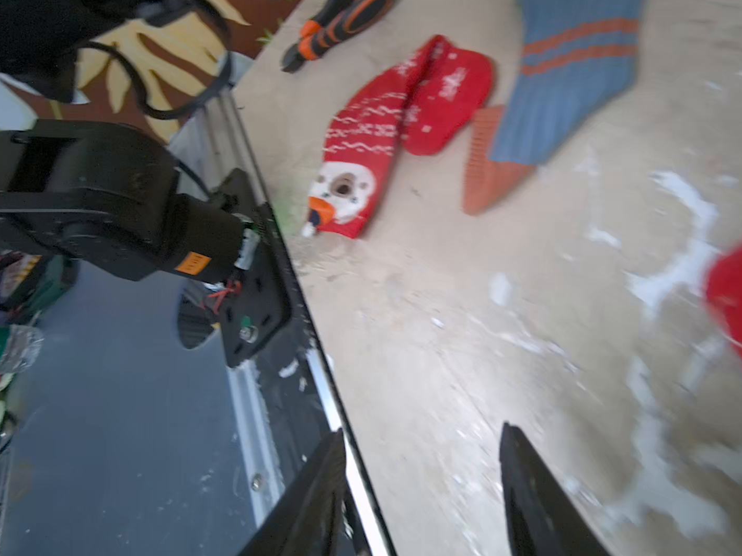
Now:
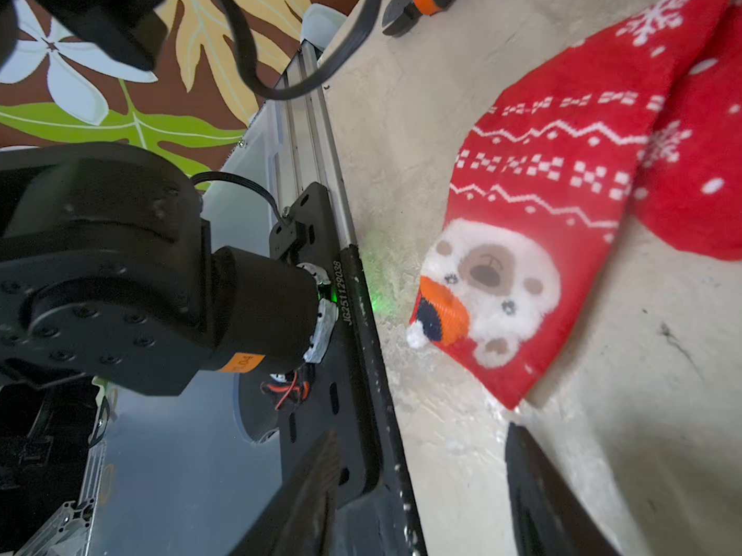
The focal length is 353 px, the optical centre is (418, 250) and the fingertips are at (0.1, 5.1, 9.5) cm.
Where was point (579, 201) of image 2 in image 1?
[378, 142]
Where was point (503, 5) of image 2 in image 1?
[351, 56]
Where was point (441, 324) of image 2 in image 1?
[320, 217]
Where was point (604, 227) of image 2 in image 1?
[388, 149]
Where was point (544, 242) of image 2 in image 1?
[366, 164]
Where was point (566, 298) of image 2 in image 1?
[377, 186]
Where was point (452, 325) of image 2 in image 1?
[326, 216]
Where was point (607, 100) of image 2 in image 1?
[386, 97]
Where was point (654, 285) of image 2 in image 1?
[410, 174]
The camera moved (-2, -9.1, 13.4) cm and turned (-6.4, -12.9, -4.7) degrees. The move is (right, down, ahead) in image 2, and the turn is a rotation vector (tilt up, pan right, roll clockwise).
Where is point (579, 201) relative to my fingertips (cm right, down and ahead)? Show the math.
In image 1: (378, 142)
Lens distortion: small
With the camera's turn undone = (378, 142) rotated by (6.4, 12.9, 4.7) degrees = (469, 97)
Shift in x = 469 - 579 = -110 px
Pixels from centre = 469 - 418 = 51 px
Depth = (focal length * move right - pixels from centre * move ahead) / shift = (353 * (-2) - 51 * 13.4) / (-110) = (-706 - 683.4) / (-110) = -1389.4 / (-110) = 12.6 cm
Right of the camera ~ 5.7 cm
Down from the camera ~ -1.6 cm
From the fingertips = (right, down, depth) - fingertips = (5.7, -1.6, 12.6) - (0.1, 5.1, 9.5) = (5.6, -6.7, 3.1) cm
Between the fingers? no
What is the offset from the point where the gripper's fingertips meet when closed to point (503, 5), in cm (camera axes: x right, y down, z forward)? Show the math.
In image 1: (351, 56)
Lens distortion: small
With the camera's turn undone = (351, 56) rotated by (6.4, 12.9, 4.7) degrees = (448, 2)
Shift in x = 448 - 503 = -55 px
Pixels from centre = 448 - 418 = 30 px
Depth = (focal length * move right - pixels from centre * move ahead) / shift = (353 * (-2) - 30 * 13.4) / (-55) = (-706 - 402) / (-55) = -1108 / (-55) = 20.1 cm
Right of the camera ~ 4.9 cm
Down from the camera ~ -13.0 cm
From the fingertips = (right, down, depth) - fingertips = (4.9, -13.0, 20.1) - (0.1, 5.1, 9.5) = (4.8, -18.1, 10.6) cm
Between the fingers? no
